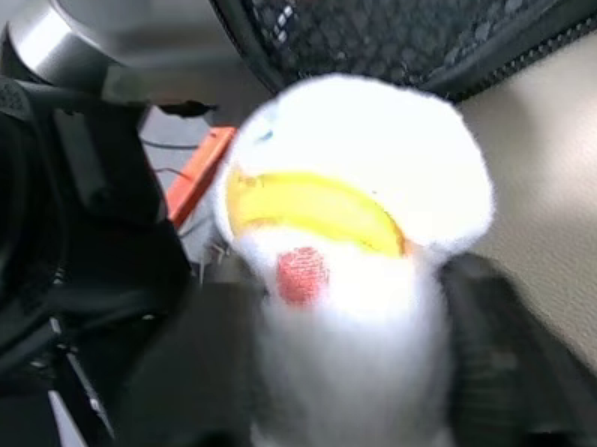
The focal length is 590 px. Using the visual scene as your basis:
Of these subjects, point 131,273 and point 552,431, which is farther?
point 131,273

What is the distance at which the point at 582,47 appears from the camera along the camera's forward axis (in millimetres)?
114

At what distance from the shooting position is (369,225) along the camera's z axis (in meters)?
0.086

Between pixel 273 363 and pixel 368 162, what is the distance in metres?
0.033

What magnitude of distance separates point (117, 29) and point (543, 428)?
245mm

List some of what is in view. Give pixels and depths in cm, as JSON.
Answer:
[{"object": "white charm", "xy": [341, 255], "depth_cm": 8.4}]

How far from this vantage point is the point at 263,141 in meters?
0.094

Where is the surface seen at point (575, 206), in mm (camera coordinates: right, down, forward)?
(52, -3, 113)

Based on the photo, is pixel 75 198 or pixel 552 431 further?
pixel 75 198

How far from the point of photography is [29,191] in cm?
16.1

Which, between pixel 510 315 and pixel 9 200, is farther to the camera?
pixel 9 200

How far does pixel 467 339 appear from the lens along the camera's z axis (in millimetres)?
77

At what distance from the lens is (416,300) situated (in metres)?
0.084

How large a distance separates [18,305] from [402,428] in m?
0.120

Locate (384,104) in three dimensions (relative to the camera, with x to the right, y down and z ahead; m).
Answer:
(0.013, -0.019, 0.092)

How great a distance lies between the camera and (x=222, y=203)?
10.5cm

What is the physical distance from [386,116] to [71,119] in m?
0.137

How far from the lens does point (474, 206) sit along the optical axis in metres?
0.091
